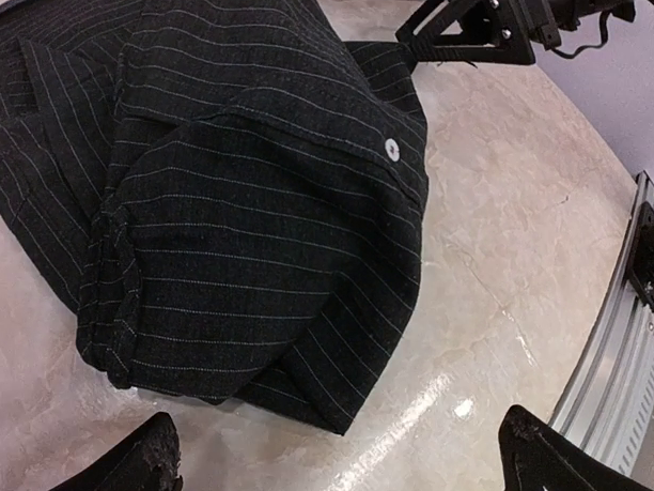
Euclidean distance the point at (243,82) to the point at (244,377) (inches) = 5.2
depth of the point at (455,204) (inches) = 11.0
measured depth of the metal rail seen at (621,344) (inches) = 11.1
3D dist the metal rail seen at (621,344) to the point at (455,204) (inches) = 8.9
camera range to the point at (21,372) (inches) = 5.5
the point at (494,430) or the point at (613,273) nearer camera = point at (494,430)
the point at (141,457) vs the point at (243,82) farther = point at (243,82)
distance from camera to the point at (244,377) (inches) = 6.0
